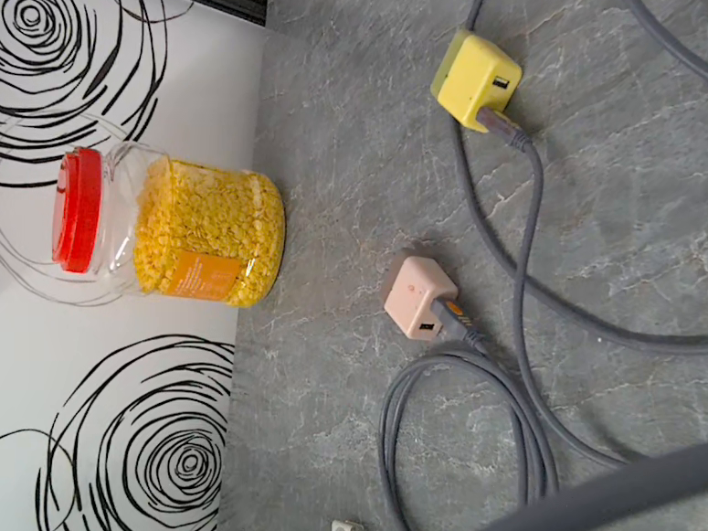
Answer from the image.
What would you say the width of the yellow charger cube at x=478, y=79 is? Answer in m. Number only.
0.047

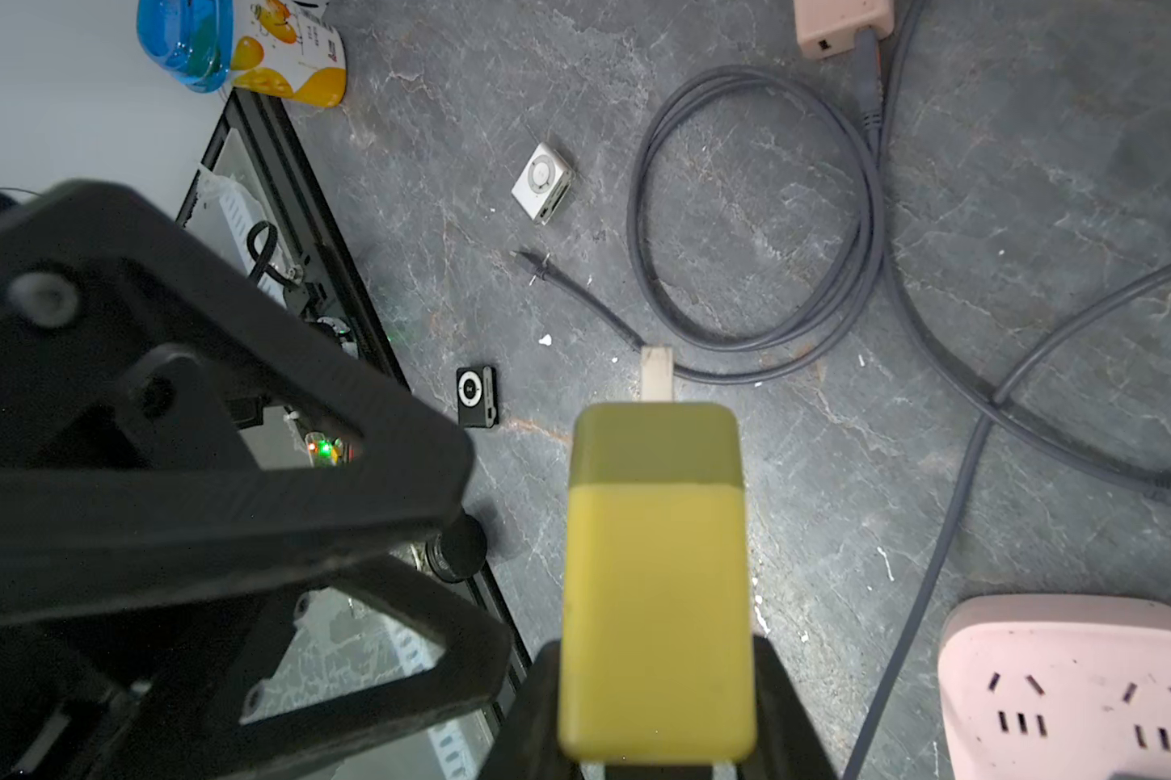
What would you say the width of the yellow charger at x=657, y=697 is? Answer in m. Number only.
0.025

